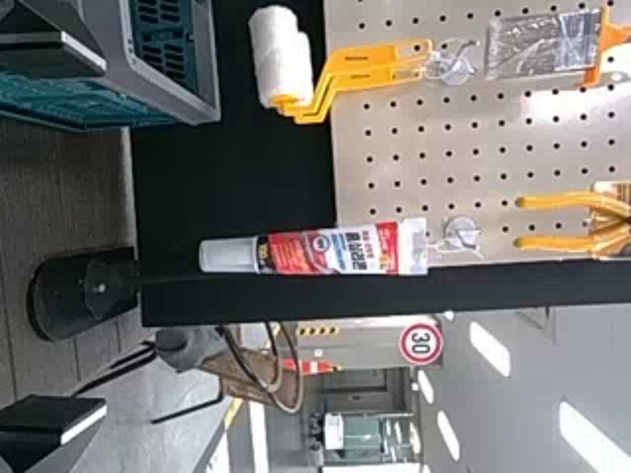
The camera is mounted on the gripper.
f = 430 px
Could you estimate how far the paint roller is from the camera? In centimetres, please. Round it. 37
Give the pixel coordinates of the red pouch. not found
